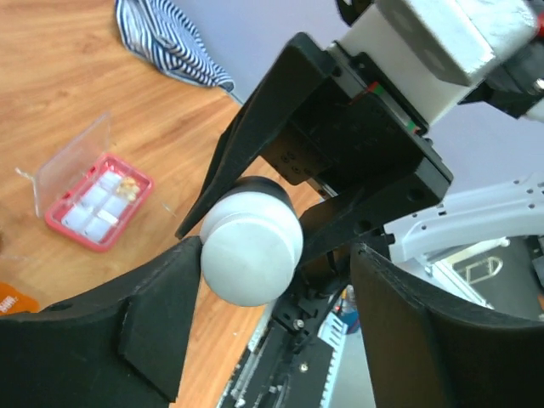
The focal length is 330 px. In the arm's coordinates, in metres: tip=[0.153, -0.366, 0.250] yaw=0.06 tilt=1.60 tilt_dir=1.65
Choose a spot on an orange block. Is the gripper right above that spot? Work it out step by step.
Orange block: pixel (14, 302)
Where the gripper would land: (275, 248)
Error right in the image ≈ -0.106 m
Error up in the image ≈ 0.026 m, ignoring height (the point only appears below the landing spot because of the viewpoint)
Image right, in the arm's axes = (cos(yaw), sin(yaw)) = (cos(0.06), sin(0.06)) = (0.998, 0.060)
Image up, in the arm's axes = (-sin(yaw), cos(yaw)) = (-0.060, 0.998)
Move = error right × image right + error up × image up = -0.106 × (0.998, 0.060) + 0.026 × (-0.060, 0.998) = (-0.107, 0.020) m
Target = tip + move = (0.153, -0.366) + (-0.107, 0.020) = (0.046, -0.346) m
Length of the move = √((-0.107)² + 0.020²) = 0.109 m
Lined up (within 0.02 m)? 0.109 ≥ 0.02, so no
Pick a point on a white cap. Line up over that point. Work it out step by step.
White cap: pixel (250, 233)
Where the gripper would land: (275, 248)
Error right in the image ≈ -0.018 m
Error up in the image ≈ -0.005 m, ignoring height (the point only appears above the landing spot because of the viewpoint)
Image right, in the arm's axes = (cos(yaw), sin(yaw)) = (cos(0.06), sin(0.06)) = (0.998, 0.060)
Image up, in the arm's axes = (-sin(yaw), cos(yaw)) = (-0.060, 0.998)
Move = error right × image right + error up × image up = -0.018 × (0.998, 0.060) + (-0.005) × (-0.060, 0.998) = (-0.018, -0.006) m
Target = tip + move = (0.153, -0.366) + (-0.018, -0.006) = (0.135, -0.372) m
Length of the move = √((-0.018)² + (-0.006)²) = 0.019 m
Lined up before the move (within 0.02 m)? 0.019 < 0.02, so yes
